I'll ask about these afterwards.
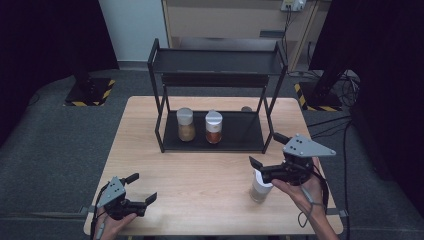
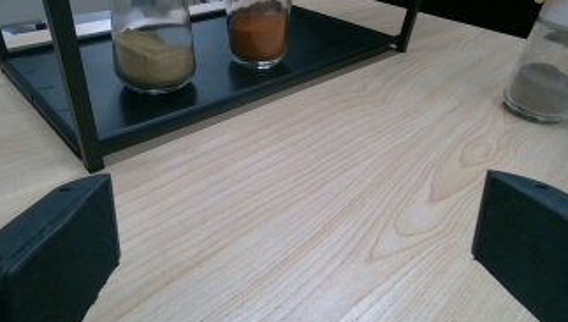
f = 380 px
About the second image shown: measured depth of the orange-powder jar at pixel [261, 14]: 13.6in
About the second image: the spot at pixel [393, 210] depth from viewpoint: 9.2in
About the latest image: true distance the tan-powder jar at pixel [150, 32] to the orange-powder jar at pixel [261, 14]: 4.3in
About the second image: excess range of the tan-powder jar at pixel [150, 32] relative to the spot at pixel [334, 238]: 2.6in
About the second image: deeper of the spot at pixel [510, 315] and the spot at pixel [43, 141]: the spot at pixel [43, 141]
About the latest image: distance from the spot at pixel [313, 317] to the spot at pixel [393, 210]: 3.6in
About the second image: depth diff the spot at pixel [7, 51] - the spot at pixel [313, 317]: 7.1in
